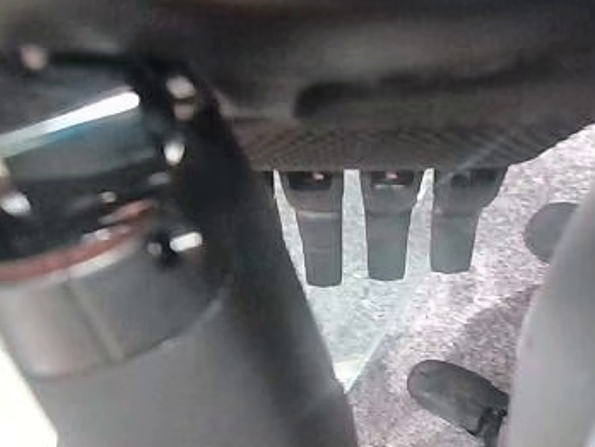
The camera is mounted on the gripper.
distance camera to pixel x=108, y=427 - 7.2 centimeters
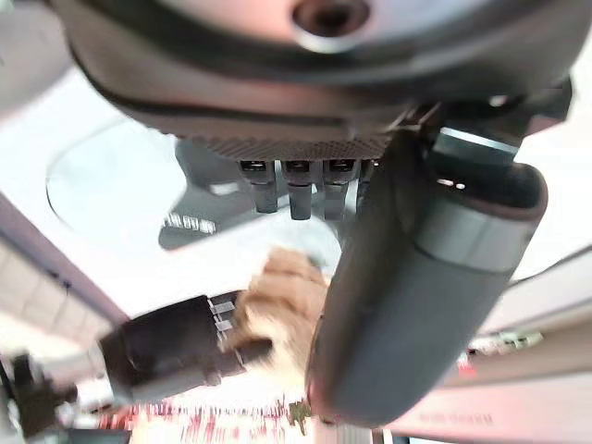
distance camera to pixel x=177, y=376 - 25.5 centimeters
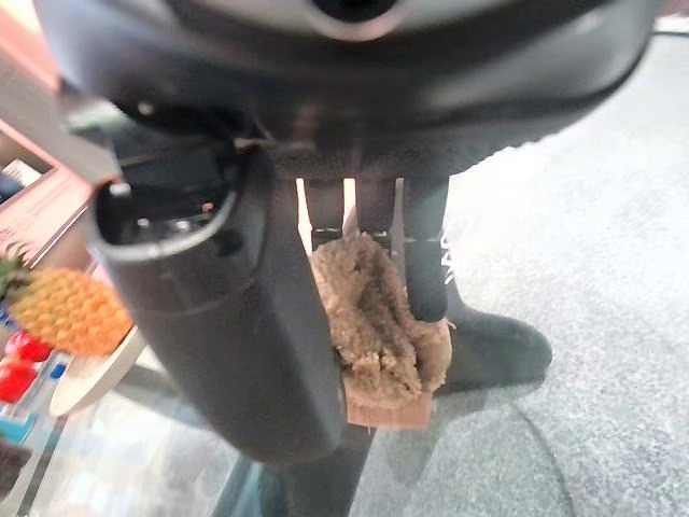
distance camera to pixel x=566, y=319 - 46.5 centimeters
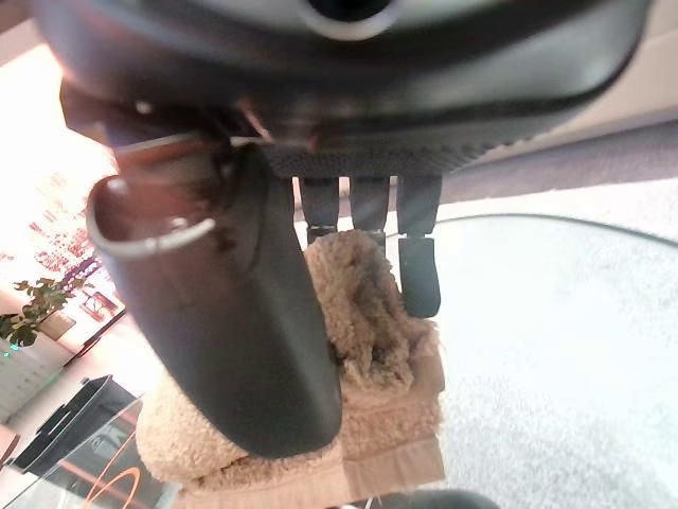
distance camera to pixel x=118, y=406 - 81.7 centimeters
